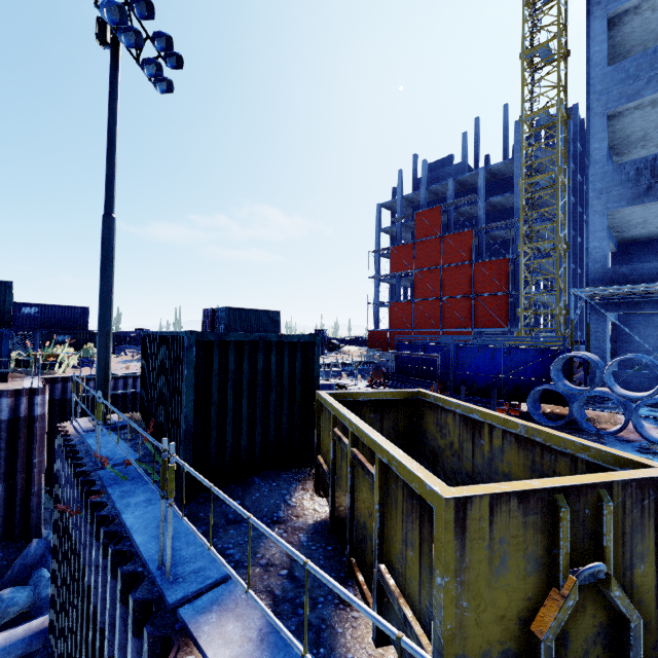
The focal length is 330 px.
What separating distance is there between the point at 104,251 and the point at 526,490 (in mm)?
10556

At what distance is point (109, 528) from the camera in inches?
172

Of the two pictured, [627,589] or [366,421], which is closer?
[627,589]

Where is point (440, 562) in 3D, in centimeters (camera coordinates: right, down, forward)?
(62, 130, 183)

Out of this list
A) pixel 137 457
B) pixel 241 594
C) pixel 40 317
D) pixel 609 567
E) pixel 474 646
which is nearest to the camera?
pixel 474 646

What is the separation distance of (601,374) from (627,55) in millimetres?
16842

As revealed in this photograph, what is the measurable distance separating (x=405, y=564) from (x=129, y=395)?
74.7 feet

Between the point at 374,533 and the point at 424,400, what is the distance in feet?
9.66

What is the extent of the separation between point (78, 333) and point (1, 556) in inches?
960

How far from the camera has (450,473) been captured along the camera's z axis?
4672mm

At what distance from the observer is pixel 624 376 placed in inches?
485

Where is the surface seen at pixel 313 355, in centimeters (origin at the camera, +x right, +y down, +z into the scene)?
(-31, 51, 637)

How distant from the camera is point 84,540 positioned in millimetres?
5309

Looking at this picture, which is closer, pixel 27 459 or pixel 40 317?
pixel 27 459

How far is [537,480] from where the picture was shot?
2.05 m

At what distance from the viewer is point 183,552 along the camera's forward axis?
12.6 ft

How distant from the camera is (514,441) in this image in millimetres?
3572

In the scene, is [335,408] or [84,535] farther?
[84,535]

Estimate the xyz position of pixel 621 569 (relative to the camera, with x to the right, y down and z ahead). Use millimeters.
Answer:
(1851, 1519, 2082)

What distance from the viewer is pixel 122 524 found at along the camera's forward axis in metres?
4.48

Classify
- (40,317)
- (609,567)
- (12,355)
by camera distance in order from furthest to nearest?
1. (40,317)
2. (12,355)
3. (609,567)

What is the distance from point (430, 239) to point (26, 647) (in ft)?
148

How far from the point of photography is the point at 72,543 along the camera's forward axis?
6379mm
